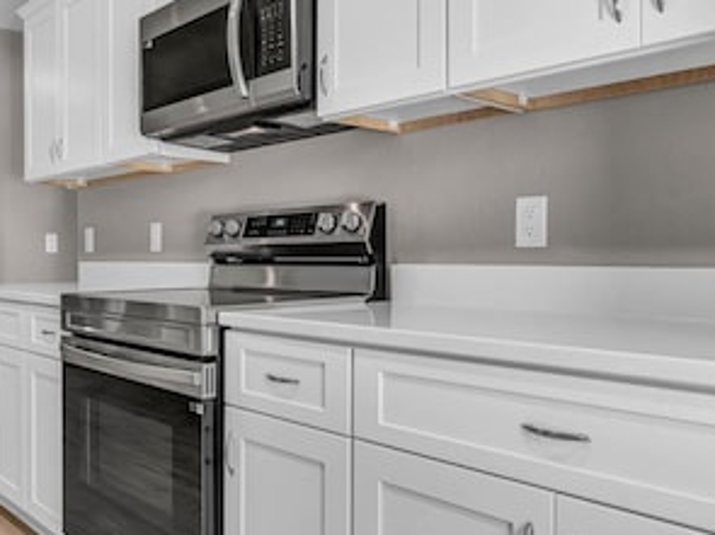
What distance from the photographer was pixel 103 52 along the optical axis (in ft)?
8.87

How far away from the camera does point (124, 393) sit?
1920 mm

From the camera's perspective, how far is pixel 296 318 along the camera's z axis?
1556 millimetres

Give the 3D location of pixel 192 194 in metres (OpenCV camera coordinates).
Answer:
(-0.64, -0.28, 2.87)

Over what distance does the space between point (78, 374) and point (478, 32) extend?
140 cm

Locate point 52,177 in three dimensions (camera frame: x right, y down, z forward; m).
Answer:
(-1.33, -0.39, 3.12)

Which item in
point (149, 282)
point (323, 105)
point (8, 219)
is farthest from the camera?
point (8, 219)

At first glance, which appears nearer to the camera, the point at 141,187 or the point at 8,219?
the point at 141,187

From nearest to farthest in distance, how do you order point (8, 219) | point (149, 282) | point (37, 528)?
1. point (37, 528)
2. point (149, 282)
3. point (8, 219)

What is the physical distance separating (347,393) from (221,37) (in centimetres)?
116

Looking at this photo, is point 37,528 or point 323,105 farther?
point 37,528

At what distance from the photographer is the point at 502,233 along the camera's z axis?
192cm

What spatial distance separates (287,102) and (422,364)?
90cm

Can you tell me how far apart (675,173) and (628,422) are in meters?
0.74

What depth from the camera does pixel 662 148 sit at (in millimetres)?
1686

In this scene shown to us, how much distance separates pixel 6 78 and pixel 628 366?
4.06 metres

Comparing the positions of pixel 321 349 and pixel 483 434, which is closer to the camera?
pixel 483 434

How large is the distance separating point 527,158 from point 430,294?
0.42 m

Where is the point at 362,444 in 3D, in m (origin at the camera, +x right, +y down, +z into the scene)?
(0.00, 0.33, 1.43)

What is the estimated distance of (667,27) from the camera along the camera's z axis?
1.37m

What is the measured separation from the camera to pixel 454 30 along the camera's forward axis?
1.65 metres

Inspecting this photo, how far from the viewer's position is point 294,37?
6.30 ft

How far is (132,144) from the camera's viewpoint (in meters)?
2.61
